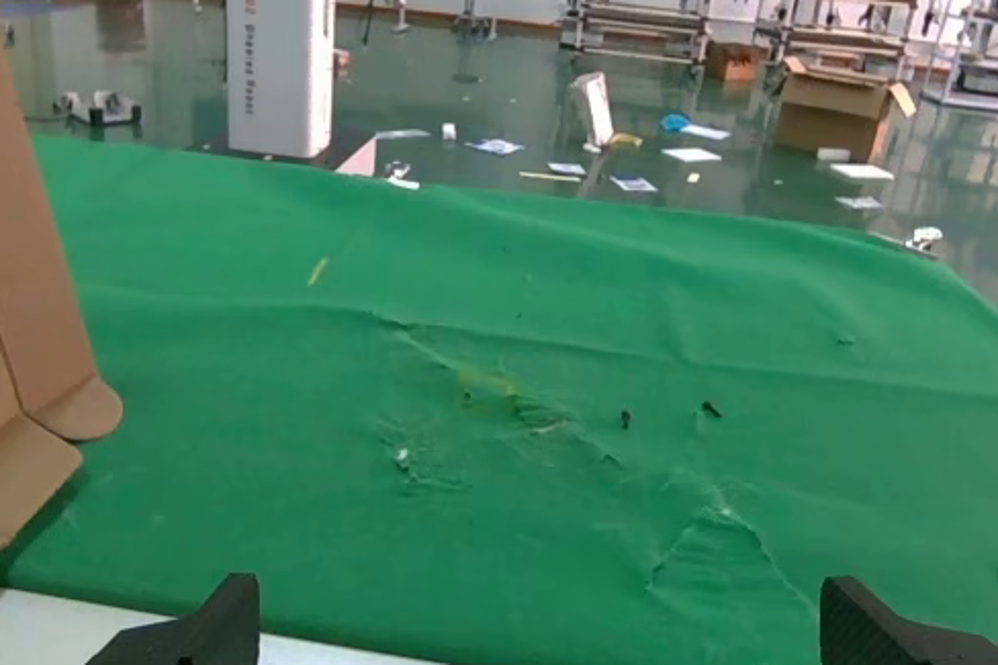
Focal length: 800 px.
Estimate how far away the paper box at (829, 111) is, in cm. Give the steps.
True span: about 55.3 cm
Edge pixels: (781, 101), (887, 124)
Span in pixels = sqrt((887 - 781)^2 + (124 - 101)^2) = 108 px
Distance from the camera = focal length * true span / span in pixels = 800 * 55.3 / 108 = 409.6 cm
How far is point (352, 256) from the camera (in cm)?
66.0
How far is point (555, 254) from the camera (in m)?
0.693
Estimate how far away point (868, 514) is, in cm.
40.7
